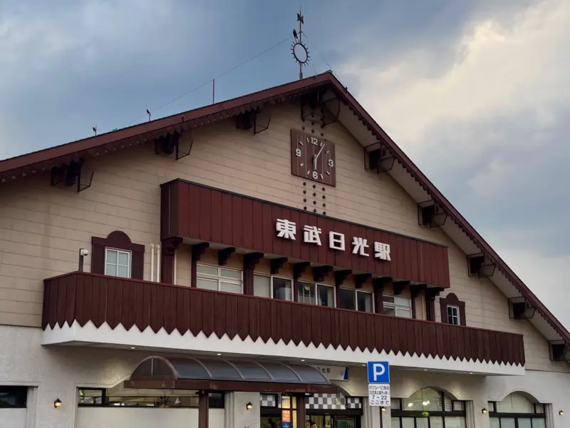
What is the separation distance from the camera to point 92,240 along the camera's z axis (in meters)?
19.9

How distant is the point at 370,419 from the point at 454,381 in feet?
15.2

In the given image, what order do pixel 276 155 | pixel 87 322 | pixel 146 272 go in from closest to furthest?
pixel 87 322, pixel 146 272, pixel 276 155

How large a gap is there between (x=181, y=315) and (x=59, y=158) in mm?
4771

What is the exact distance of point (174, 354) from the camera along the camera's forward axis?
20.4 meters

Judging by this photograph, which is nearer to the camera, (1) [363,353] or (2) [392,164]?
(1) [363,353]

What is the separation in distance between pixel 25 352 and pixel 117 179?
5.10 m

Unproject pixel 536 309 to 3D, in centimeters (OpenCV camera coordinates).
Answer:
(1017, 385, 3203)

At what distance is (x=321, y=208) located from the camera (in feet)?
85.9

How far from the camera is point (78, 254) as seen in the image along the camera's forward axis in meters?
19.6

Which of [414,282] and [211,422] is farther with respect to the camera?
[414,282]

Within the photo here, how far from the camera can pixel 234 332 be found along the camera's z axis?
20.5 metres

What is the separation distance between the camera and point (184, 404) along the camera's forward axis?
21.1 metres

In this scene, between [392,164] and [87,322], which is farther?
[392,164]

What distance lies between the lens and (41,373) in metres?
18.4

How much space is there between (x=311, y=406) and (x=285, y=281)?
13.3 feet

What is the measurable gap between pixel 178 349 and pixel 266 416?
213 inches

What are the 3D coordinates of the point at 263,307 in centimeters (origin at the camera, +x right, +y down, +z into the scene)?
(-57, 252, 2142)

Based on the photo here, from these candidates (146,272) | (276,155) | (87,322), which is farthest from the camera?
(276,155)

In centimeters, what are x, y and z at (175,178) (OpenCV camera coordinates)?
(-304, -98, 2203)

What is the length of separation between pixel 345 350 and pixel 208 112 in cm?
802

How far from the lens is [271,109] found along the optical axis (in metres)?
25.4

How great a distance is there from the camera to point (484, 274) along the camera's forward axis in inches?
1231
